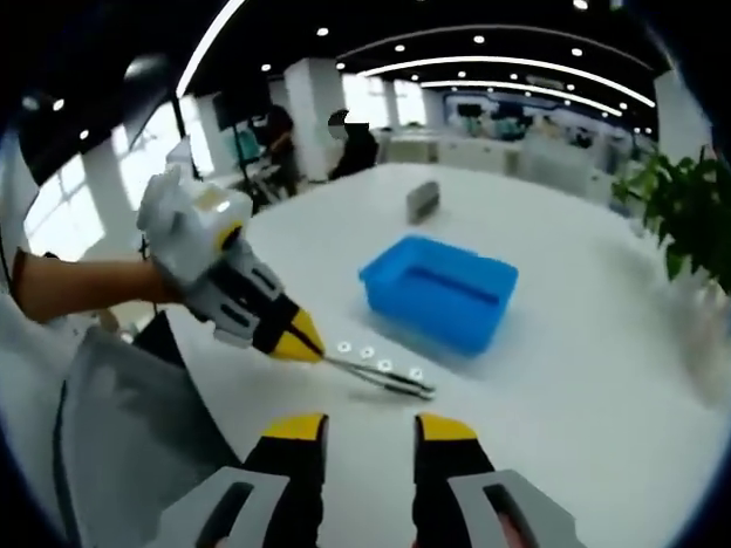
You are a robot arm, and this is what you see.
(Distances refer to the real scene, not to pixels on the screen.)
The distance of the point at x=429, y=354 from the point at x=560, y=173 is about 149.5 cm.
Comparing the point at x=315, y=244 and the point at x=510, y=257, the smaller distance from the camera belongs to the point at x=510, y=257.
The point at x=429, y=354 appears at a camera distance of 25.7 cm.
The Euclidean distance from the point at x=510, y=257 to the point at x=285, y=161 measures 237.1 cm.
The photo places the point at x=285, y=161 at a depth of 221.3 cm.
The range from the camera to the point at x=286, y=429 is 7.7 cm.
